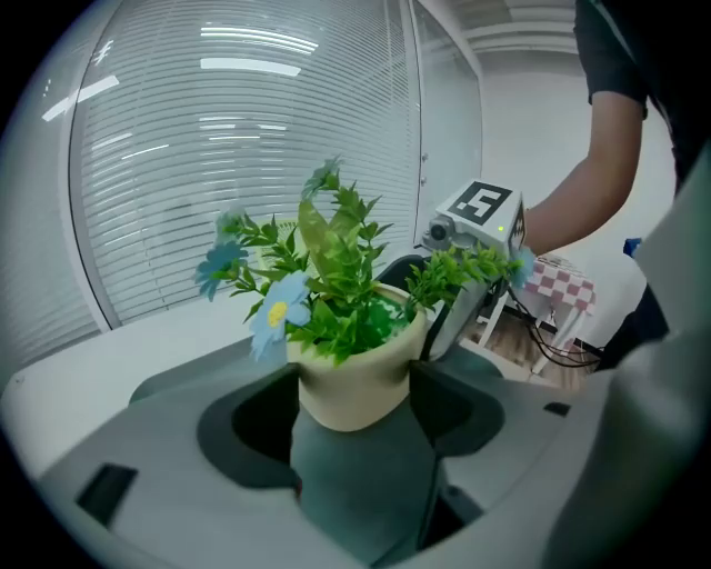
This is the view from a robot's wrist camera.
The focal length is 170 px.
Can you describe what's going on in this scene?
A potted plant with flowers is held between the dark jaws of a gripper in an indoor room. Behind it is a glass partition with horizontal blinds, and on the right a person's arm reaches toward a device with a black-and-white square marker. Farther back there is a checked cloth and some black cables on the right.

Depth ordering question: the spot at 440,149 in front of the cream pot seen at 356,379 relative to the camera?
No

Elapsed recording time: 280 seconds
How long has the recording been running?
280 seconds

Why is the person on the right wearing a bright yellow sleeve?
The sleeve is dark, not yellow.

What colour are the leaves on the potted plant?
The leaves are green.

